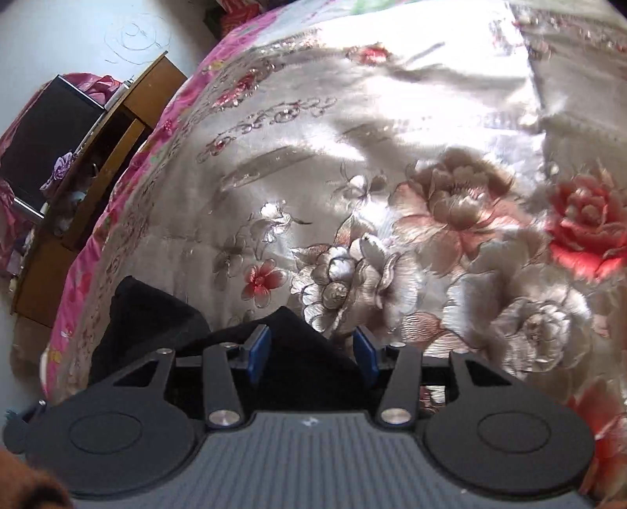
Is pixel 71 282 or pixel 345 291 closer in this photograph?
pixel 345 291

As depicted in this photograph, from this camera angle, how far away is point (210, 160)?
1.220 feet

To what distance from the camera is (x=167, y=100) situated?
43.73 inches

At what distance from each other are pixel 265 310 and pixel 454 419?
7.02 inches

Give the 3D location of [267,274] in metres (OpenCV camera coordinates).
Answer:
(-0.032, 0.011, 0.232)

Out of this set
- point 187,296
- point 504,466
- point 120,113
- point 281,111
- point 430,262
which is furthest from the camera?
point 120,113

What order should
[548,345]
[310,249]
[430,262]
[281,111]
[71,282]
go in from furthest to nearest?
[71,282] > [281,111] > [310,249] > [430,262] > [548,345]

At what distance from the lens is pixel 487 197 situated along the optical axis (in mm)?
180

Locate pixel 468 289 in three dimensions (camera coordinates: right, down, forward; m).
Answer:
(0.102, 0.018, 0.165)

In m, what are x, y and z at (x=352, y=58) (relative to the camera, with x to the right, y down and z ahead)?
(0.064, -0.291, 0.342)

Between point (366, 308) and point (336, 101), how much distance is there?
9.88 inches

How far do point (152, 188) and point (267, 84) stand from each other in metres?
0.274

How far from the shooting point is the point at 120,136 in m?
1.053

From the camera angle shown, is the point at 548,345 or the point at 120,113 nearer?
the point at 548,345

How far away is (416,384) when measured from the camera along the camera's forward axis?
67 mm

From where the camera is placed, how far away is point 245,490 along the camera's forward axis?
0.120 ft

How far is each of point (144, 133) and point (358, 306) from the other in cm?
131.8

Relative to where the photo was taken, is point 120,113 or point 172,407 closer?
point 172,407

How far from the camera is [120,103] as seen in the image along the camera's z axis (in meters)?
0.939

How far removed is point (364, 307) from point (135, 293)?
0.217 metres

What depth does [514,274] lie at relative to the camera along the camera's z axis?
0.151 metres

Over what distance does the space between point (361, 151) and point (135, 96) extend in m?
1.270

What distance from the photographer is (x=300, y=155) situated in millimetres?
286
